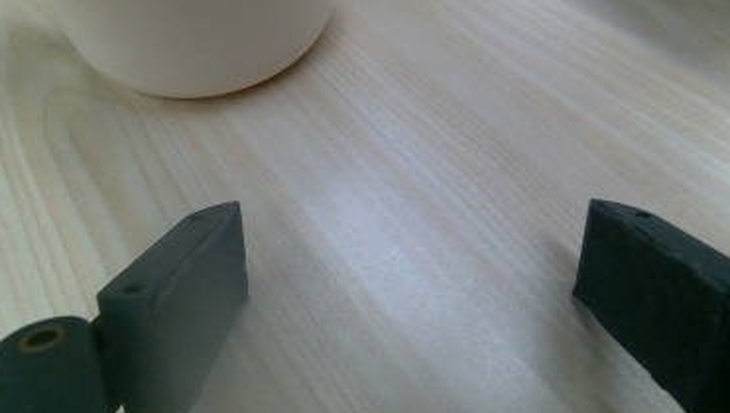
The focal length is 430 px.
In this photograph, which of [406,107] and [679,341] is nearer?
[679,341]

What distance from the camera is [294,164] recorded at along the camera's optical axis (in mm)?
121

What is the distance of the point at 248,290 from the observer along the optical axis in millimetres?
104

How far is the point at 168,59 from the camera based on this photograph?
11.7 cm

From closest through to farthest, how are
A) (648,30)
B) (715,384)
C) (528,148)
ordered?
(715,384) → (528,148) → (648,30)

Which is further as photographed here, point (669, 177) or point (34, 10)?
point (34, 10)

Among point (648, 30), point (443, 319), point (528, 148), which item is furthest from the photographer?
point (648, 30)

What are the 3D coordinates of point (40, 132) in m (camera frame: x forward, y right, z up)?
(0.130, -0.098, 0.022)

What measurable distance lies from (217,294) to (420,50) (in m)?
0.10

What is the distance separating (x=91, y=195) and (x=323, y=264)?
68 millimetres

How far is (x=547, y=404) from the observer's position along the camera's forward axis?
9.1 cm

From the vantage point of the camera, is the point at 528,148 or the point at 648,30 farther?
the point at 648,30

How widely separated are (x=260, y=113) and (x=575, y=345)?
0.11m

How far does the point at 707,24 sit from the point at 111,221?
20.0 cm

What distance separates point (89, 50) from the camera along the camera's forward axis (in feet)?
0.40

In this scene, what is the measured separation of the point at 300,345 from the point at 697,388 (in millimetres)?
74

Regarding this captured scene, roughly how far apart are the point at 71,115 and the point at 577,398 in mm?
159

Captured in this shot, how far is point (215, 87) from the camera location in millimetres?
127

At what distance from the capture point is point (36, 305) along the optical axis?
10.5 cm

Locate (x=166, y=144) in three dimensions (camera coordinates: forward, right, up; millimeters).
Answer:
(126, -58, 18)

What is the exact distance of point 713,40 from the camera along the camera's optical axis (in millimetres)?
139

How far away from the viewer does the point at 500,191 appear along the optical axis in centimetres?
11.5

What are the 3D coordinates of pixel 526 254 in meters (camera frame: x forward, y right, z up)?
(0.107, 0.041, -0.012)
